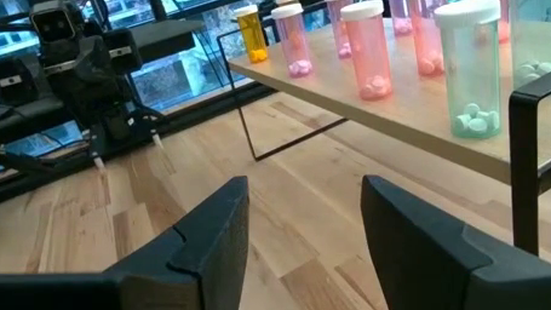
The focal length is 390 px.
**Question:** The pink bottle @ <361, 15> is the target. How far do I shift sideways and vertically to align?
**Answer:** 4.2 cm right, 3.4 cm up

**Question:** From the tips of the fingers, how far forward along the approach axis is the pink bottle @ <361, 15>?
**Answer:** 15.0 cm

